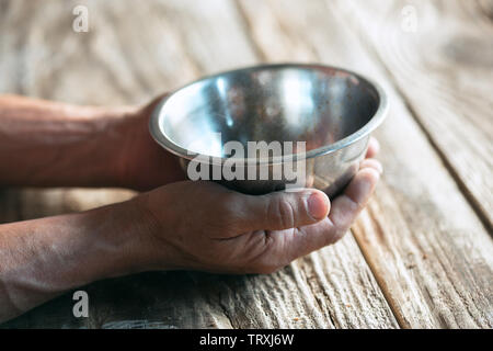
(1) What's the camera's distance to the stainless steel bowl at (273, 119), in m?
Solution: approx. 0.620 metres
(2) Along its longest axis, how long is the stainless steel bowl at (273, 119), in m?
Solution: approx. 0.157 metres
